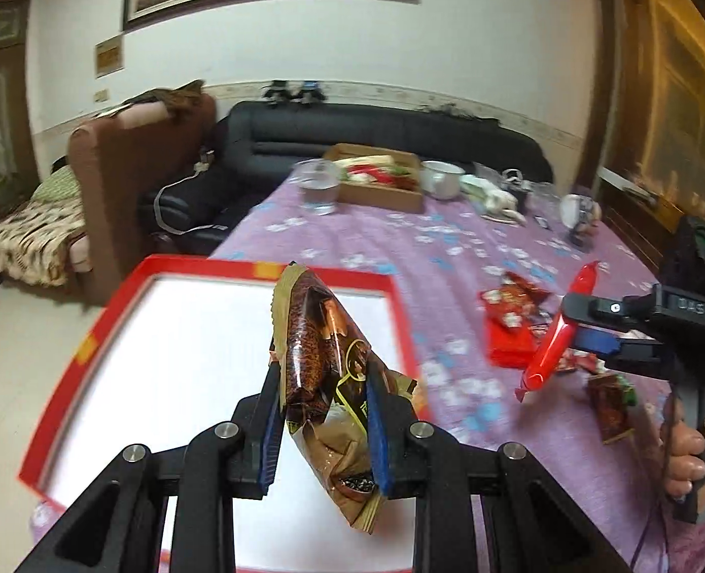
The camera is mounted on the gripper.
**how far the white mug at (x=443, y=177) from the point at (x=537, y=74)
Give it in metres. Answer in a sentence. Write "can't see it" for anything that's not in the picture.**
The white mug at (x=443, y=177) and the point at (x=537, y=74) are 1.65 m apart.

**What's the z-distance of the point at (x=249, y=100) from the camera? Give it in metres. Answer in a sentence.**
From where the picture was taken, the point at (x=249, y=100) is about 1.55 m away.

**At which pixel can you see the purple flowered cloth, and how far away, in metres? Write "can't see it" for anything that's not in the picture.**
(x=440, y=251), 0.43 m

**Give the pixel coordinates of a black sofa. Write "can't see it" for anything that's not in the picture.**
(x=389, y=129)

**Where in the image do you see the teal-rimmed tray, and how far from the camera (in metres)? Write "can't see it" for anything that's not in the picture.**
can't see it

